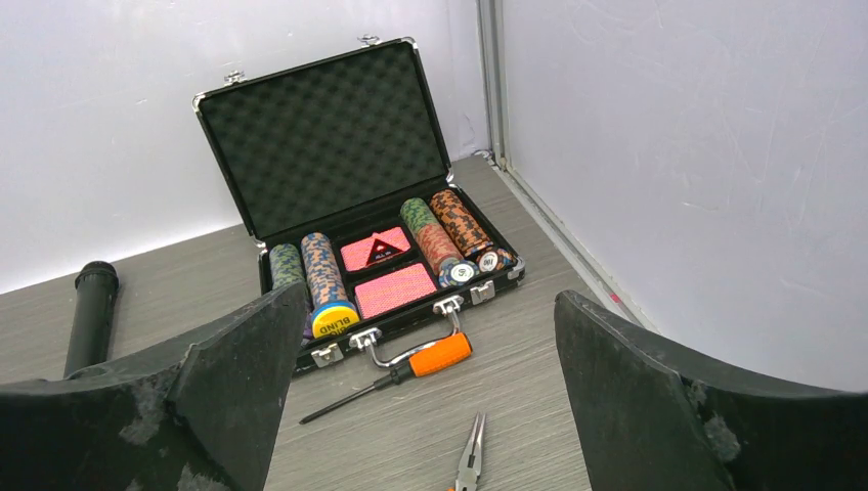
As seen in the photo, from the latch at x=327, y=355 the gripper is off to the right.
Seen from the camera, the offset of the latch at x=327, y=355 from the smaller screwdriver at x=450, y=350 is 13 centimetres left, 1 centimetre down and 1 centimetre forward.
